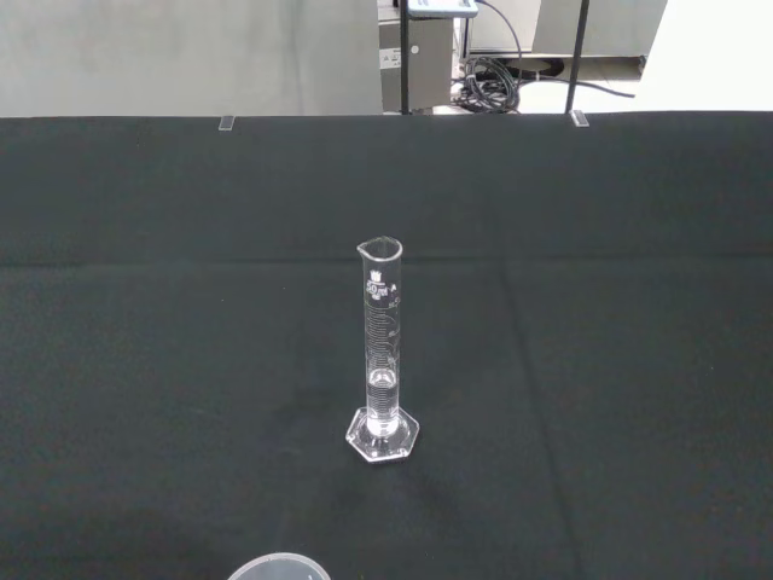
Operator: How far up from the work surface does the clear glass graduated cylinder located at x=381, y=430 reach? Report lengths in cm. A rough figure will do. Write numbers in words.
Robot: twenty centimetres
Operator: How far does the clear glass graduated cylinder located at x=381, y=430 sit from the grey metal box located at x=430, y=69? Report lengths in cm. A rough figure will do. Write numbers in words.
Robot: one hundred sixty-four centimetres
